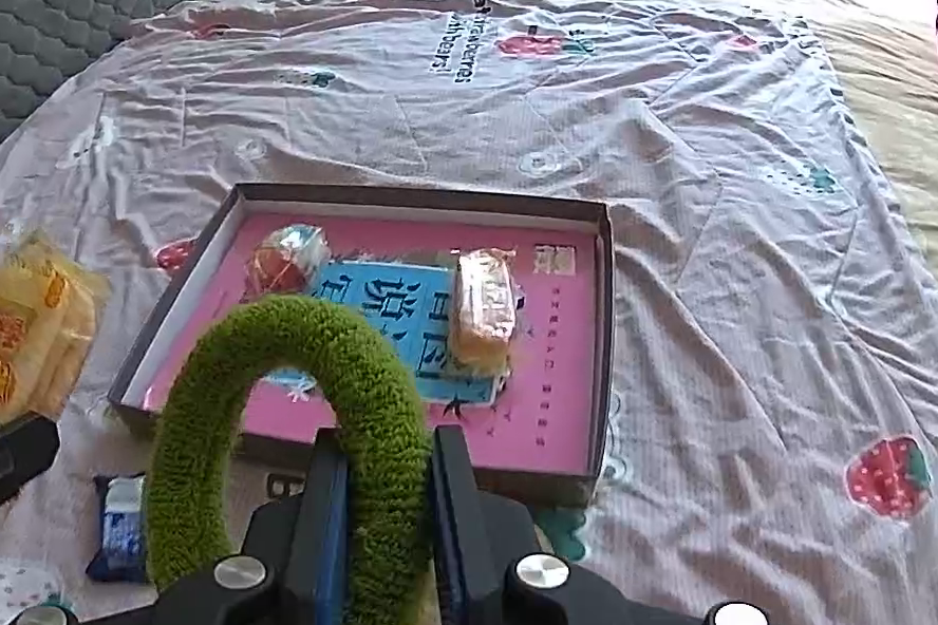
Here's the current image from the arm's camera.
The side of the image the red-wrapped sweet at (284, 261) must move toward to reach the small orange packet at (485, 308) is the right.
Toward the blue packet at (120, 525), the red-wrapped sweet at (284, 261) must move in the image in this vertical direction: down.
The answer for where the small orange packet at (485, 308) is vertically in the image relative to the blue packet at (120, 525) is up.
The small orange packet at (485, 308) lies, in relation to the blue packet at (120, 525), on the right side of it in the image.
